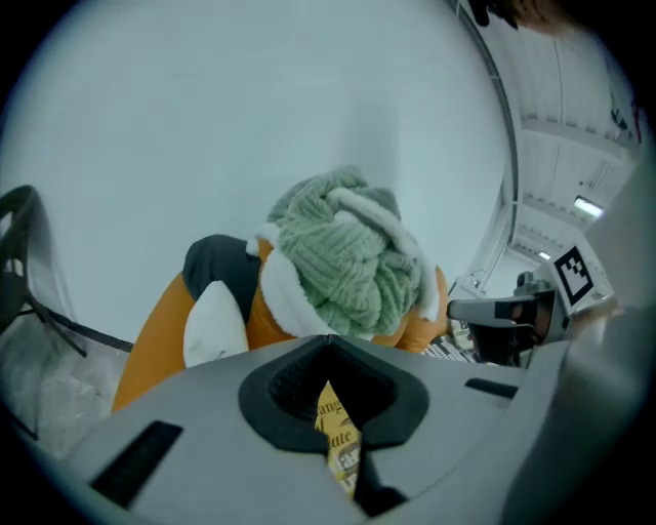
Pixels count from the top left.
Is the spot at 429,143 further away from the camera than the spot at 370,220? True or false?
True

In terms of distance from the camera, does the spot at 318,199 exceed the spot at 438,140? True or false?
False

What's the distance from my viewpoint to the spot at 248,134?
Approximately 28.4 cm

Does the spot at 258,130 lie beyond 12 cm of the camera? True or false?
True

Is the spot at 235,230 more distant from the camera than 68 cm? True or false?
False

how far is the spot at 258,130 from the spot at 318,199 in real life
Approximately 24.7 cm

